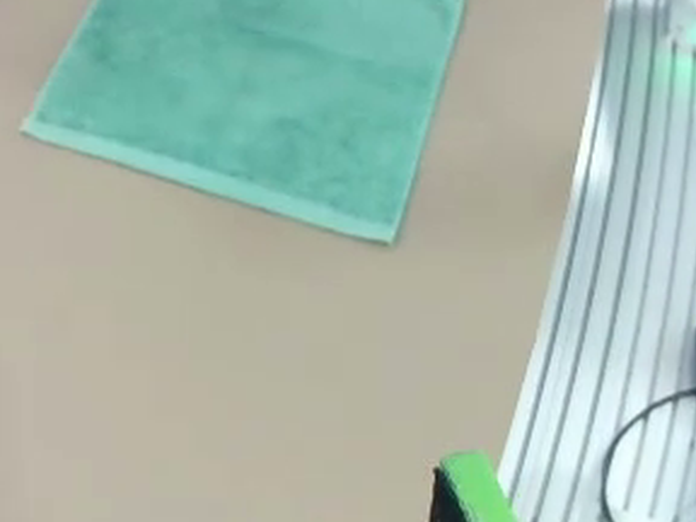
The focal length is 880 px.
> How far from the surface at (x=320, y=73) is the surface at (x=230, y=182), in millimetres? Roughly is fine. Number only.
141
> Would you say the surface at (x=658, y=59) or the surface at (x=455, y=49) is farther from the camera?
surface at (x=658, y=59)
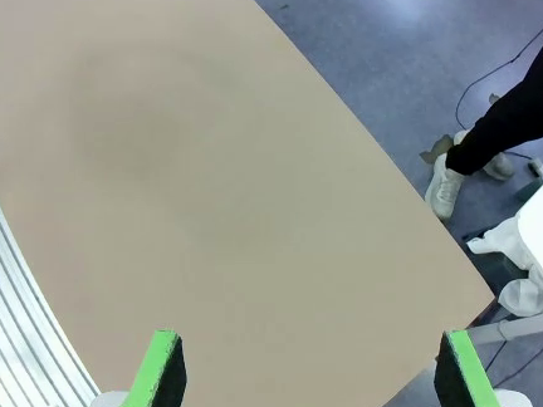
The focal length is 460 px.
> How far from the surface at (x=221, y=381) is the surface at (x=86, y=310), in millimetres? Roughly is fine. Number only.
222
> Would you say the surface at (x=28, y=141) or the surface at (x=438, y=40) is farther from the camera?
surface at (x=438, y=40)
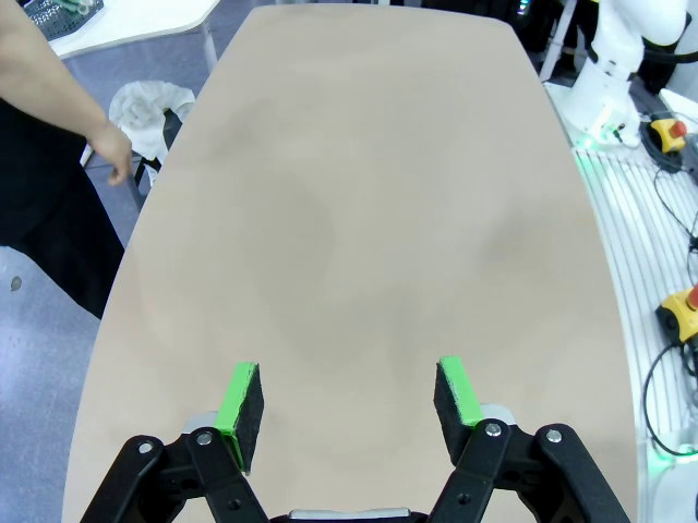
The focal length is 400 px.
> How far from the surface at (x=512, y=247) is the surface at (x=564, y=213), in millimetres? Roughly is fine. Number only.
108
> Would you say the surface at (x=555, y=70) or the surface at (x=512, y=247) is farther from the camera?
surface at (x=555, y=70)
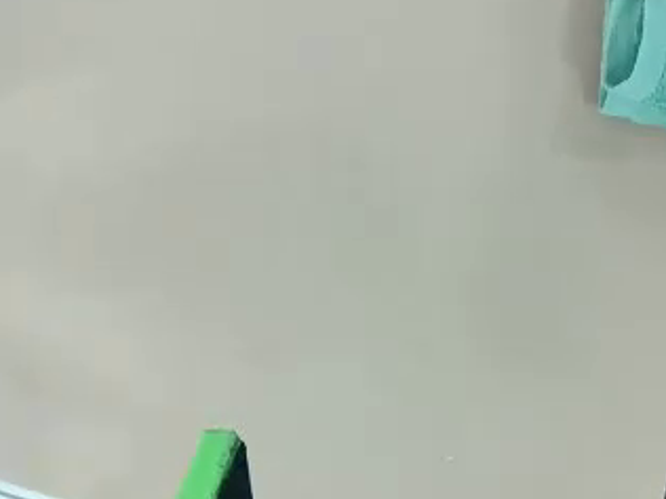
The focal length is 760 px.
> How far from the surface at (x=582, y=487) is the surface at (x=475, y=394), in millimetres? Roughly is fine. Number only.
103
> Would you say the surface at (x=639, y=184) or the surface at (x=106, y=356) is farther from the camera?
surface at (x=106, y=356)
